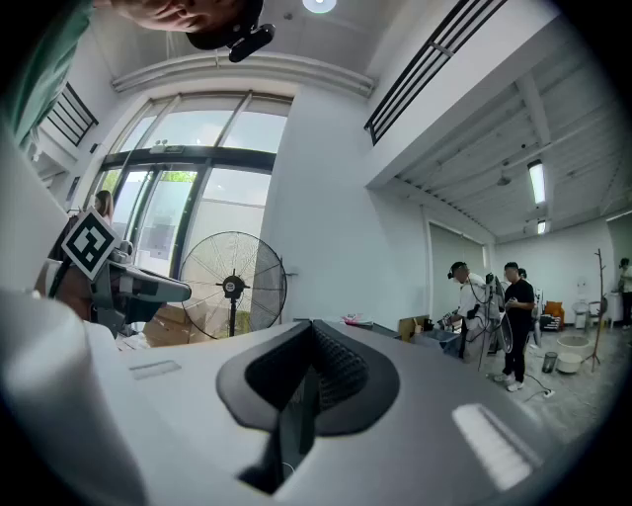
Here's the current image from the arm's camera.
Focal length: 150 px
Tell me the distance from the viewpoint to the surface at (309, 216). The surface at (309, 216) is at a depth of 152.4 cm.
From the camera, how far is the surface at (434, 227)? Relative to the camera, the surface at (434, 227) sits at a depth of 225.5 cm.
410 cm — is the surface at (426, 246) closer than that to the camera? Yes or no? yes
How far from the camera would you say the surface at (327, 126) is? Relative to the camera, the surface at (327, 126) sits at a depth of 186.9 cm.
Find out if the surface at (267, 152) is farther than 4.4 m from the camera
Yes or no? no
